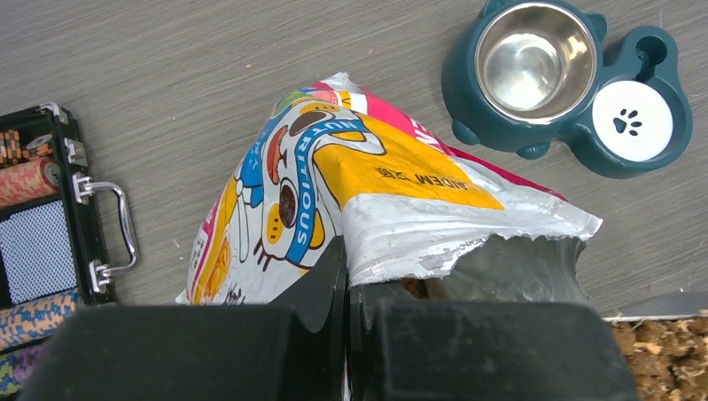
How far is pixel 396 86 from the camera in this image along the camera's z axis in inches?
17.48

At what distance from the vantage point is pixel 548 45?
1.312ft

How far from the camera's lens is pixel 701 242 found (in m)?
0.415

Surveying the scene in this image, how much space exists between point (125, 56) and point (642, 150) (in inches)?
23.54

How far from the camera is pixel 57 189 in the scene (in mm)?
402

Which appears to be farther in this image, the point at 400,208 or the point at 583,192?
the point at 583,192

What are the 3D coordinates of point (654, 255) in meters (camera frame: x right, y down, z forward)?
(0.328, 0.060, 0.414)

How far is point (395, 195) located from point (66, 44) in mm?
519

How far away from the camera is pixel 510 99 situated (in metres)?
0.404

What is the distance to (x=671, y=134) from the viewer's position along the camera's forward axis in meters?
0.407

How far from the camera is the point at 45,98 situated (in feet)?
1.469

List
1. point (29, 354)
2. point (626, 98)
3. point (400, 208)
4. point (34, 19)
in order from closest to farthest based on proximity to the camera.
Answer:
point (400, 208), point (29, 354), point (626, 98), point (34, 19)

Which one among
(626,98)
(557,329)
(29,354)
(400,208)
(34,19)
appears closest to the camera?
(557,329)

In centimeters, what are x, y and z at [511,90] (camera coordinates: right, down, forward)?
(16.8, -11.8, 40.6)

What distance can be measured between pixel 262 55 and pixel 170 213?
0.211m

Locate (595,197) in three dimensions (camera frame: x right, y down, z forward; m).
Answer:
(0.269, -0.003, 0.424)

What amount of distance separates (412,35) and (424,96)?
0.077 metres

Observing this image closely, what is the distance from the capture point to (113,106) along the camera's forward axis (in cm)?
44.5

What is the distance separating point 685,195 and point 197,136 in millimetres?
555

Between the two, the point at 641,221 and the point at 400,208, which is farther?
the point at 641,221

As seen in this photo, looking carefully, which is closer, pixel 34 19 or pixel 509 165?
pixel 509 165

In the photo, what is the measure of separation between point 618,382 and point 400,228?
0.088 meters

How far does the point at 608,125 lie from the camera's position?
0.414 meters
